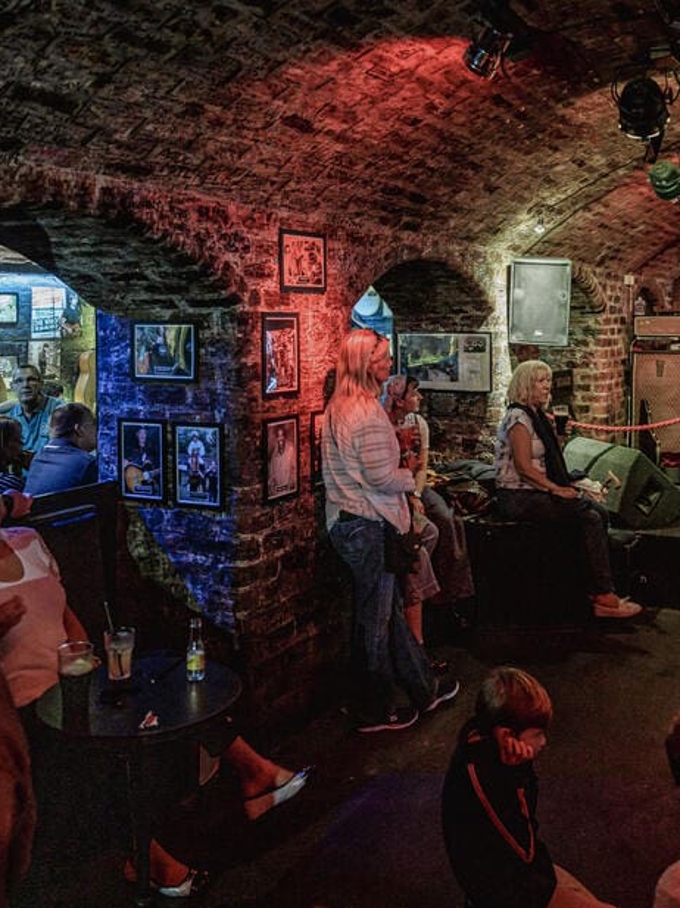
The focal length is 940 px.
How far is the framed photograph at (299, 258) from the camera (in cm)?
493.8
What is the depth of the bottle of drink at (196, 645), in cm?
343.4
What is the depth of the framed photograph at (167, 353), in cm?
471.9
